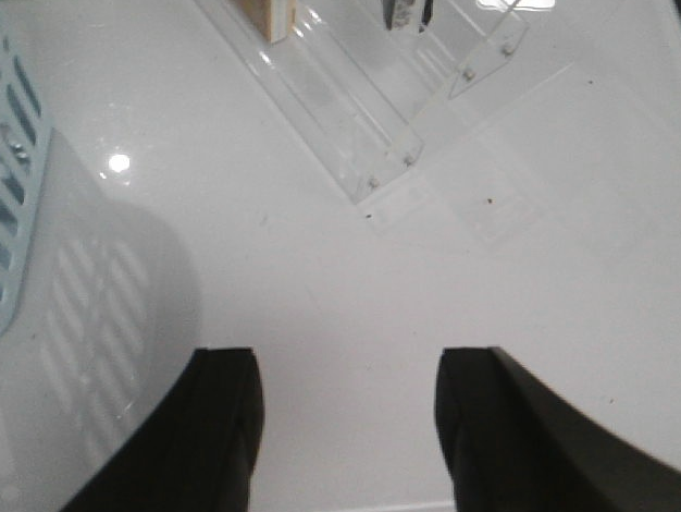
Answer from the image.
### Which of the spot at <387, 415> and the spot at <197, 406> is at the greater distance from the camera?
The spot at <387, 415>

### Estimate the depth separation of the spot at <385, 44> relative to the spot at <87, 207>.
Approximately 7.3 centimetres

### If I'm looking through this camera, how far away is the spot at <541, 256>?
Approximately 36.9 centimetres

### How far does the camera sit from the spot at <240, 419>?
Approximately 9.3 centimetres

### What distance separates the spot at <387, 415> from the spot at <541, 256>?
Approximately 15.2 centimetres

